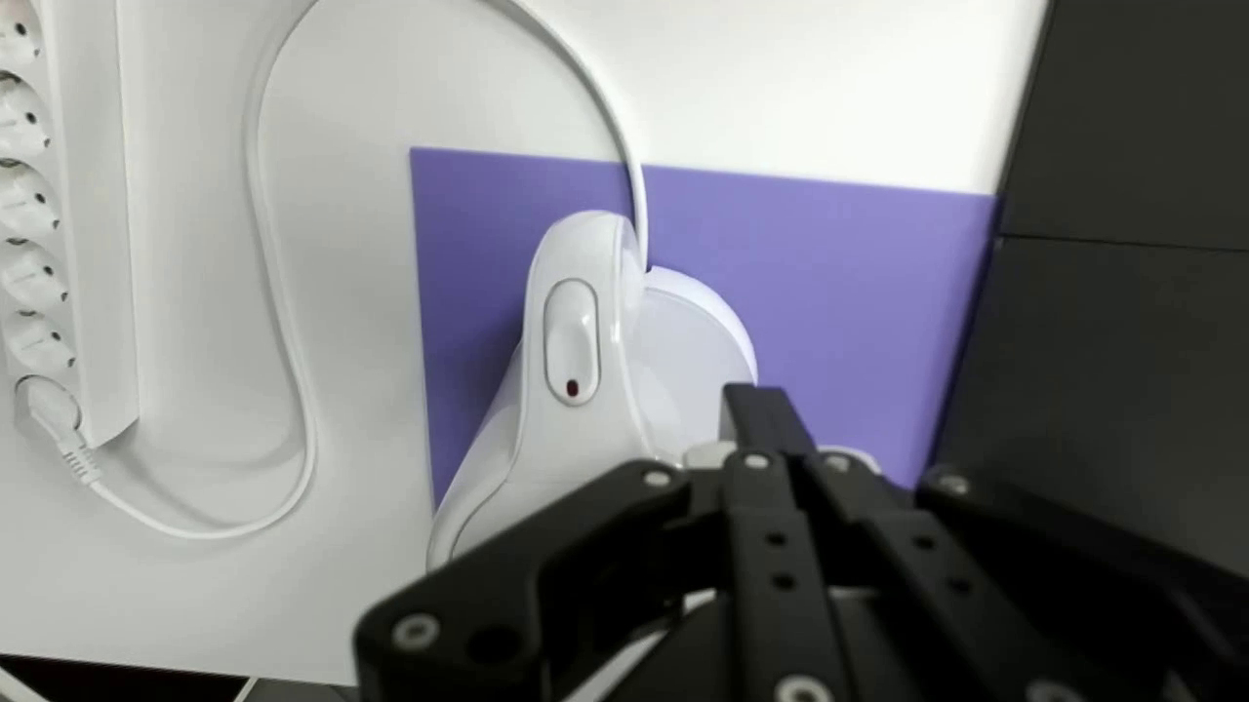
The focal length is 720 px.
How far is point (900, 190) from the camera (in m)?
0.35
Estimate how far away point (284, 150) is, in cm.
38.0
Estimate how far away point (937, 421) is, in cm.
40.6
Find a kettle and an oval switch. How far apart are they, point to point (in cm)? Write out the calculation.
Kettle: pixel (565, 445), depth ≈ 22.3 cm
Oval switch: pixel (571, 335), depth ≈ 21.7 cm
Difference in the image plane ≈ 3.4 cm
Depth difference = 22.3 − 21.7 = 0.6 cm
Straight-line distance = √(difference in the image plane² + depth difference²) = √(3.4² + 0.6²) = 3.5 cm
